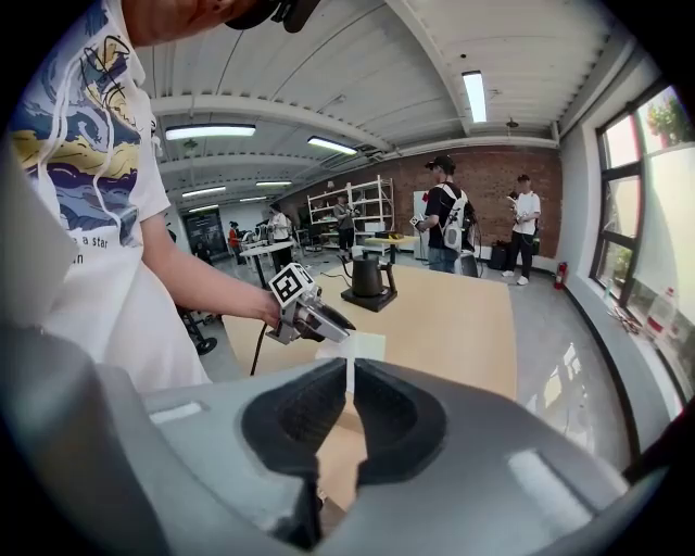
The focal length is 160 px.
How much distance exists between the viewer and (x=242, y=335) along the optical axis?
0.52 meters

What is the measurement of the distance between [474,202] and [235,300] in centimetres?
412.2

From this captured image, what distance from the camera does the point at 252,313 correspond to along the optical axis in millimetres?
307

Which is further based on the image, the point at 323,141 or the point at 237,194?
the point at 237,194

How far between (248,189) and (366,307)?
19.592 ft

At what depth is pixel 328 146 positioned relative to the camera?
100.59 inches

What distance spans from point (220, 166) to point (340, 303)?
4.51 metres

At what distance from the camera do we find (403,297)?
682 millimetres

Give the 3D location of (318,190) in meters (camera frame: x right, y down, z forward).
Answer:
(-1.011, -2.924, 5.072)

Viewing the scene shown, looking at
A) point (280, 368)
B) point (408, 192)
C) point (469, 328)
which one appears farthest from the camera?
point (408, 192)

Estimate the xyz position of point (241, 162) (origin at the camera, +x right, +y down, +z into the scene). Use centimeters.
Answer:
(-234.8, -253.2, 277.7)

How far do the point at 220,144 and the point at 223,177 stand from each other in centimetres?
166.4

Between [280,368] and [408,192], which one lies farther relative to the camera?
[408,192]

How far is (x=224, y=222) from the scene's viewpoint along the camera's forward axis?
14.965 feet

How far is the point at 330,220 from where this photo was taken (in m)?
5.04

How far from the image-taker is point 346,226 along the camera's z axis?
12.445 feet

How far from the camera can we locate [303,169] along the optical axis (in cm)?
430.4

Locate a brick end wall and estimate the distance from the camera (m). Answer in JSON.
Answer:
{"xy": [490, 179], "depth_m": 2.400}
